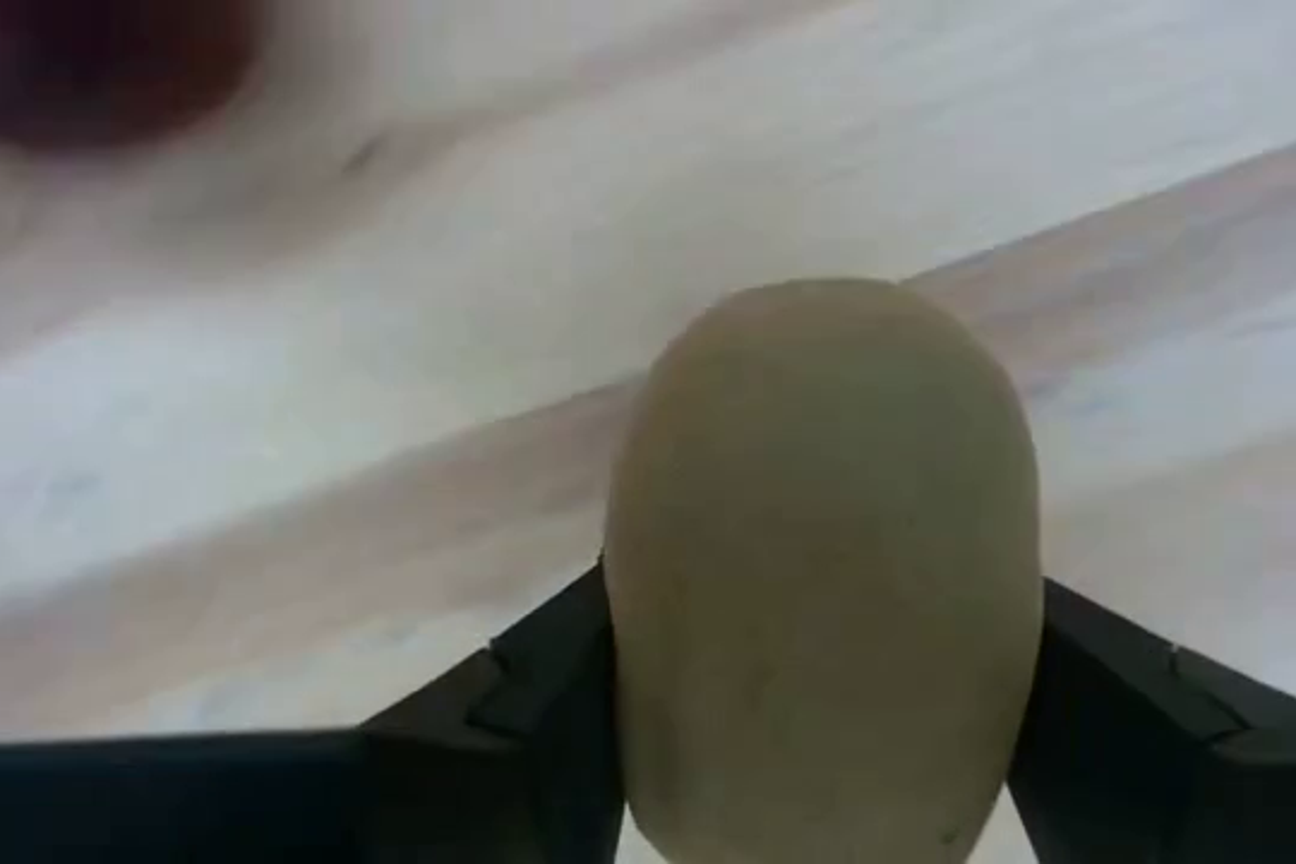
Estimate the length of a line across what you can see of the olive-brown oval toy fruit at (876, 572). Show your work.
Real size ~ 4.5 cm
Edges: (608, 572), (1038, 572)
Apparent size = 1038 - 608 = 430 px
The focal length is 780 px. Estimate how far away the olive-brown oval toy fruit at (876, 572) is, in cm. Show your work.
Distance = focal length * real size / apparent size = 780 * 4.5 / 430 = 8.2 cm
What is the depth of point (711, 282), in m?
0.125
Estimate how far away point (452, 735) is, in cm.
5.8
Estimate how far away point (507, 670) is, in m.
0.070
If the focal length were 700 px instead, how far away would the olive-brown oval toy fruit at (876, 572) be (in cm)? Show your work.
Distance = focal length * real size / apparent size = 700 * 4.5 / 430 = 7.3 cm
